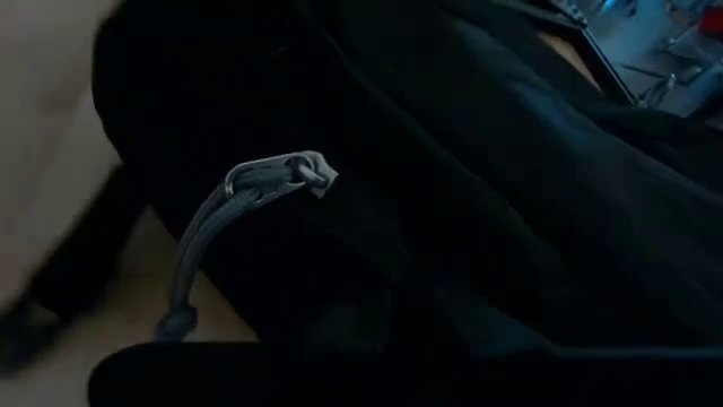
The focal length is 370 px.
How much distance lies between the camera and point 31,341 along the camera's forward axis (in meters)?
0.15

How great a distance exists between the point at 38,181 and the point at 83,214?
2.9cm

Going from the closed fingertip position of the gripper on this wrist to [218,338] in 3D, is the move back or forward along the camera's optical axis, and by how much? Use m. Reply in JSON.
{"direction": "forward", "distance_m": 0.063}

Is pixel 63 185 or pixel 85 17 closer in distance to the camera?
pixel 63 185

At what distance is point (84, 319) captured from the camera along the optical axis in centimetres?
15.9

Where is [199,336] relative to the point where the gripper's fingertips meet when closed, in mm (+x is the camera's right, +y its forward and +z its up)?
(-88, 62, -43)

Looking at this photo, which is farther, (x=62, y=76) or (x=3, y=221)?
(x=62, y=76)

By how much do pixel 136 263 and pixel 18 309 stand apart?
0.04 meters

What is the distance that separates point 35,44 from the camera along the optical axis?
0.23 m

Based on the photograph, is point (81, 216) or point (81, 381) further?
point (81, 216)

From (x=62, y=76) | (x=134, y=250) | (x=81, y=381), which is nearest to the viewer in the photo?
(x=81, y=381)

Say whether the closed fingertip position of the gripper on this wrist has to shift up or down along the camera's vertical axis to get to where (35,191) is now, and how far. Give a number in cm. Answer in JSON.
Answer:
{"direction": "up", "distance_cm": 2.5}

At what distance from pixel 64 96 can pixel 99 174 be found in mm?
63

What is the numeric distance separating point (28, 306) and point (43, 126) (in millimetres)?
105

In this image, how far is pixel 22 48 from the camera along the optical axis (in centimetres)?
22.6

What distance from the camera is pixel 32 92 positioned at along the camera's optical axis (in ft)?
0.69

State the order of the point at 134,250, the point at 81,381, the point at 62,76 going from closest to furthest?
the point at 81,381 → the point at 134,250 → the point at 62,76

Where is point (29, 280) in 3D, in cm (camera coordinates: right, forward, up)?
(-14.8, 16.1, -3.3)

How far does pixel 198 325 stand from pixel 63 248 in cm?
7.4

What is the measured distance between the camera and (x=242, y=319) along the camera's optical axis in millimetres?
176

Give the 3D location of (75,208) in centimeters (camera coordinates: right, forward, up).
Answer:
(-14.7, 18.4, -0.2)

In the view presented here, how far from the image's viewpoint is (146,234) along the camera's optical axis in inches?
7.41

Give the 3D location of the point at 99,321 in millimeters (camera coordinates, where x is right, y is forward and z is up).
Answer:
(-117, 161, -51)

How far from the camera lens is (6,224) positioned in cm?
17.0

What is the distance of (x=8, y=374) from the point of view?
0.465 feet

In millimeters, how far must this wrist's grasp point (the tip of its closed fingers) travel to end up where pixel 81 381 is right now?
141

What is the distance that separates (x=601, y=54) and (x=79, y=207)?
55.8 cm
